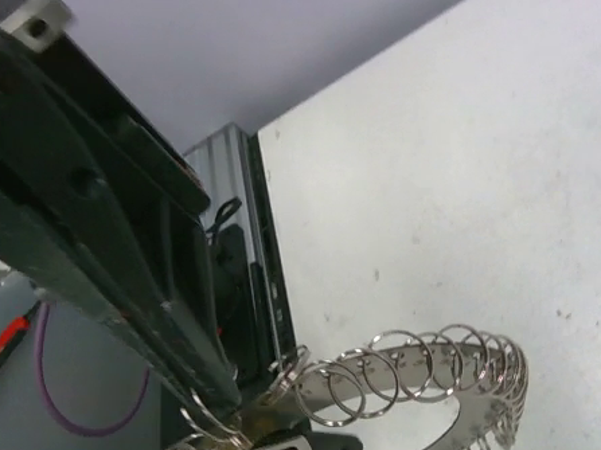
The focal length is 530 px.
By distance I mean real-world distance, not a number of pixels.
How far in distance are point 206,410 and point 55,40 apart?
0.122m

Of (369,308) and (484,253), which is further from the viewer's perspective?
(369,308)

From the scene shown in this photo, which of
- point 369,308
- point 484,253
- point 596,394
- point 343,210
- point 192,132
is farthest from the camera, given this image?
point 192,132

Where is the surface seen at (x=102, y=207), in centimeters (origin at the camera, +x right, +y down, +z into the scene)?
(-5.6, -0.5, 15.2)

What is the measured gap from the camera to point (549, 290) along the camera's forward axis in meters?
0.375

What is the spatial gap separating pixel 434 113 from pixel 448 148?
0.054 m

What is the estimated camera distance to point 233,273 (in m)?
0.555

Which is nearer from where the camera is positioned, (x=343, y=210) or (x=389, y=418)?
(x=389, y=418)

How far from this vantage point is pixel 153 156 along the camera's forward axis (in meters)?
0.190

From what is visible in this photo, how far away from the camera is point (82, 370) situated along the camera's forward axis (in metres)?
0.626

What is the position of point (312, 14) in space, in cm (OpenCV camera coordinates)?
(1.5, -25.6, 65.5)

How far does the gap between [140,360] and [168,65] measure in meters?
0.358

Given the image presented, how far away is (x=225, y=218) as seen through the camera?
610 mm

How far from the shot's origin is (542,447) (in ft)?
1.055

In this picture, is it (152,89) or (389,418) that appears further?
(152,89)

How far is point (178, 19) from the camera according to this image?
63.2cm

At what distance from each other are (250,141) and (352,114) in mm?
156

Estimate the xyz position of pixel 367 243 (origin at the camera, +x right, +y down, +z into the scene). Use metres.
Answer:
(0.063, 0.018, 0.496)

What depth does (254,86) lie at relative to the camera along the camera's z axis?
712 mm

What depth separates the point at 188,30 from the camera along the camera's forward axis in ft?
2.110

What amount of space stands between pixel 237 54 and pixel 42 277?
572 millimetres

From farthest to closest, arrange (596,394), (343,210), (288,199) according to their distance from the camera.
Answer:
(288,199), (343,210), (596,394)

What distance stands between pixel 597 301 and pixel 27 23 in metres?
0.361
